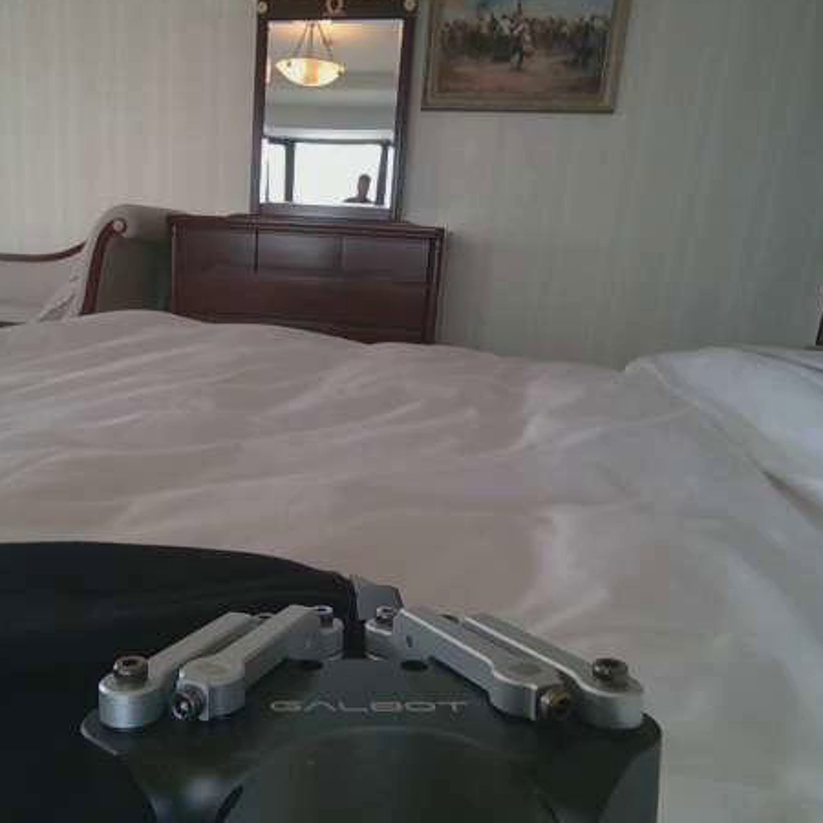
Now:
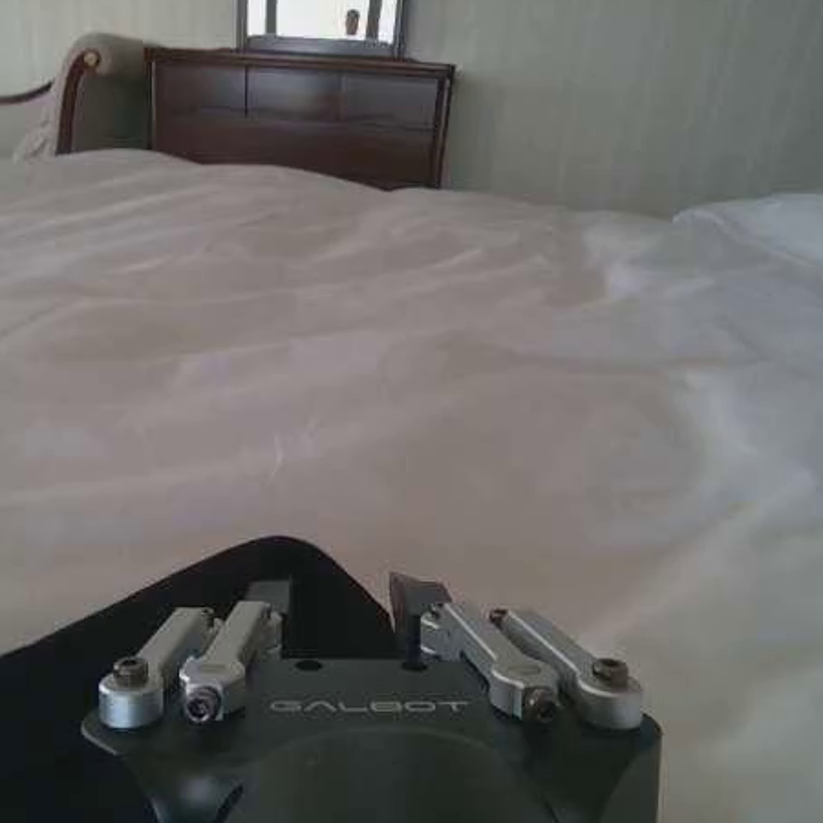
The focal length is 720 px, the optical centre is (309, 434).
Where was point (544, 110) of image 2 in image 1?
[530, 264]
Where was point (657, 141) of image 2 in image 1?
[637, 291]
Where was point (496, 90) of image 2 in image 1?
[486, 247]
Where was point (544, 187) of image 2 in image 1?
[535, 332]
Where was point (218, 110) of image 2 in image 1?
[231, 267]
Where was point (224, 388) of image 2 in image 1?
[159, 523]
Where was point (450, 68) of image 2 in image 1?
[440, 230]
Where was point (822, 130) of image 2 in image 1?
[789, 281]
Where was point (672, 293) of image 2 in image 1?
[567, 442]
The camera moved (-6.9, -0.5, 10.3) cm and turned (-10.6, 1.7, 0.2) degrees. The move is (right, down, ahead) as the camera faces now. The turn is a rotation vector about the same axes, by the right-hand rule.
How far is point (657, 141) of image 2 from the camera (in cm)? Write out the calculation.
Same point in image 1: (637, 291)
Lens distortion: small
Corrected for the turn = (637, 291) rotated by (10.6, -1.7, -0.2) degrees = (628, 147)
Shift in x = 628 - 657 = -29 px
Pixels from centre = 628 - 309 = 319 px
Depth = (focal length * move right - pixels from centre * move ahead) / shift = (720 * (-6.9) - 319 * 10.3) / (-29) = (-4968 - 3285.7) / (-29) = -8253.7 / (-29) = 284.6 cm
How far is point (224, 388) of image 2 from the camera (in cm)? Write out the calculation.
Same point in image 1: (159, 523)
Lens distortion: small
Corrected for the turn = (159, 523) rotated by (10.6, -1.7, -0.2) degrees = (138, 390)
Shift in x = 138 - 224 = -86 px
Pixels from centre = 138 - 309 = -171 px
Depth = (focal length * move right - pixels from centre * move ahead) / shift = (720 * (-6.9) - (-171) * 10.3) / (-86) = (-4968 - (-1761.3)) / (-86) = -3206.7 / (-86) = 37.3 cm
